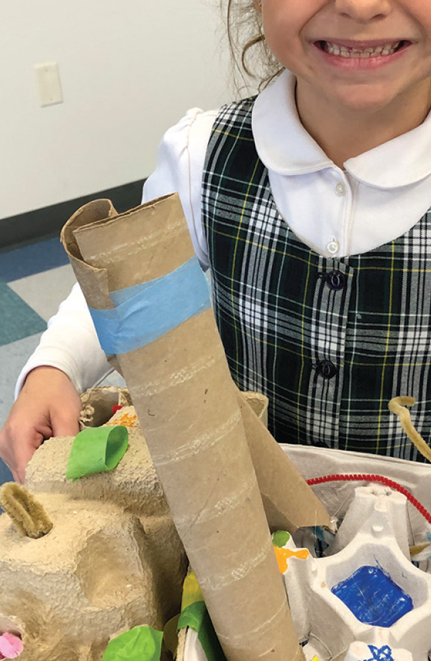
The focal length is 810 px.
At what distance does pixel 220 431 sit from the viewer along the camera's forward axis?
1.26ft

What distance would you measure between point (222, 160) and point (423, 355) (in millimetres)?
233

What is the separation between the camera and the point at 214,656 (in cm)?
44

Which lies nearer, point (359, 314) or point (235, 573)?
point (235, 573)

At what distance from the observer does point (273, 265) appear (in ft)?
2.16

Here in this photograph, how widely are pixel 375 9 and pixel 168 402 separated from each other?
301 mm

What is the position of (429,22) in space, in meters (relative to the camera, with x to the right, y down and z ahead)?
(0.14, -0.20, 0.53)

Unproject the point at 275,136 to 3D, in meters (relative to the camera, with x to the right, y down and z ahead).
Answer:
(0.05, -0.16, 0.66)

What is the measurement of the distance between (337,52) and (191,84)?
1.67 metres

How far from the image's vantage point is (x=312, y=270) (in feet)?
2.11

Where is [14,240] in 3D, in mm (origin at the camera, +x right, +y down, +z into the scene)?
(-513, -229, 2112)

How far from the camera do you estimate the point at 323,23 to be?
0.54 metres

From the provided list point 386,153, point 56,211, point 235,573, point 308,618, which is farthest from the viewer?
point 56,211

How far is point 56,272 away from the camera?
2.01m

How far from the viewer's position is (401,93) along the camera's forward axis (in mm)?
615

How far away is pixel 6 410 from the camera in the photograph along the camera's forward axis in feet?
5.18

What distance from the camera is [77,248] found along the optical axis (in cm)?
35

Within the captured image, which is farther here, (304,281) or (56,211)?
(56,211)

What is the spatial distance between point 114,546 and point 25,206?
1742 millimetres

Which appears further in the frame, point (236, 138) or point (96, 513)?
point (236, 138)

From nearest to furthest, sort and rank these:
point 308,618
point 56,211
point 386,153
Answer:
point 308,618 → point 386,153 → point 56,211

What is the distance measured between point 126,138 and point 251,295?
5.04ft

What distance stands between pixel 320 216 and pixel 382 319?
94 millimetres
